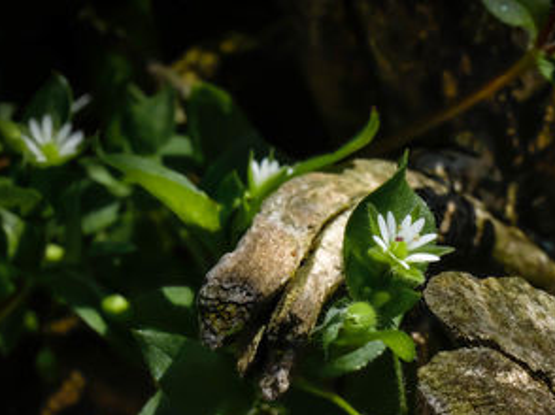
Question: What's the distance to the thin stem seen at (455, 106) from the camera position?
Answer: About 5.3 in.

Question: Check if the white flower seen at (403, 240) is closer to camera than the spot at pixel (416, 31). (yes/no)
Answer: Yes.

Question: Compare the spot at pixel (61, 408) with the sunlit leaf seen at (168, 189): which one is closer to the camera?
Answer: The sunlit leaf seen at (168, 189).

